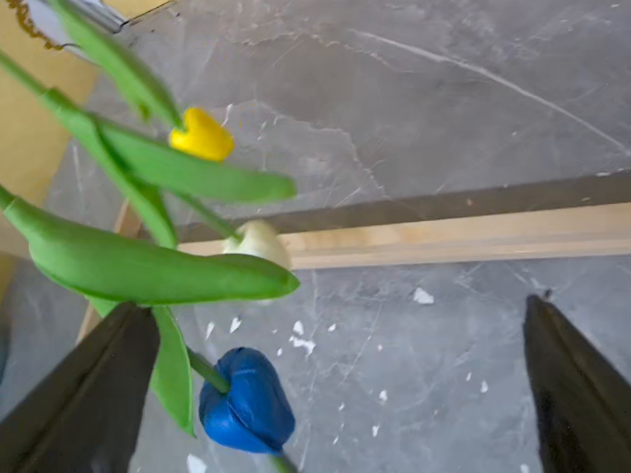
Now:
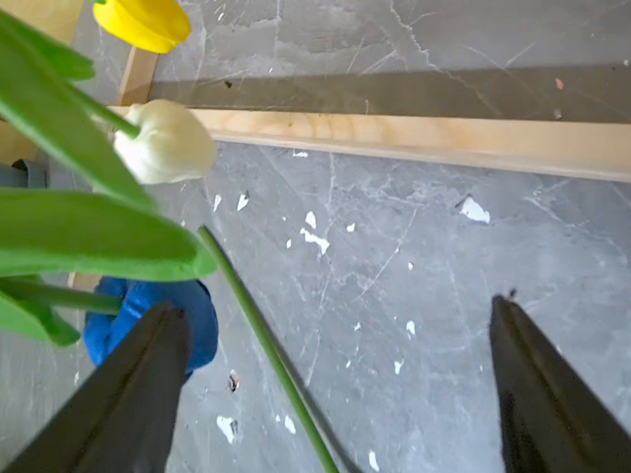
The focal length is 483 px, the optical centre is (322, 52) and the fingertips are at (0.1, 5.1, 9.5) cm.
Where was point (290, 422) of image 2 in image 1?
out of view
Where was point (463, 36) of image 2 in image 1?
[406, 175]
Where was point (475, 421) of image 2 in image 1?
[434, 454]
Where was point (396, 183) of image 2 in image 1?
[366, 286]
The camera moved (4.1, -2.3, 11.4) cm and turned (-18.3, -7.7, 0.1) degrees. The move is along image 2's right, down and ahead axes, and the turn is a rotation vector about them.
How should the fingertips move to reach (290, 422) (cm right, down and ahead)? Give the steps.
In image 1: out of view, so can't triangulate
Estimated depth ≈ 25.0 cm
Right of the camera ≈ -1.7 cm
Down from the camera ≈ 17.9 cm
Offset = (right, down, depth) − fingertips = (-1.7, 17.9, 25.0) − (0.1, 5.1, 9.5) = (-1.8, 12.8, 15.5) cm
Between the fingers? no
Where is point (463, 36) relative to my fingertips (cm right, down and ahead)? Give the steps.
In image 1: (406, 175)
Lens distortion: small, but non-square pixels can throw off triangulation
Estimated depth ≈ 25.0 cm
Right of the camera = (x − centre x) × depth / focal length = (463 − 322) × 25.0 / 483 = 7.3 cm
Down from the camera = (y − centre y) × depth / focal length = (36 − 52) × 25.0 / 483 = -0.8 cm
Offset = (right, down, depth) − fingertips = (7.3, -0.8, 25.0) − (0.1, 5.1, 9.5) = (7.2, -5.9, 15.5) cm
Between the fingers? no
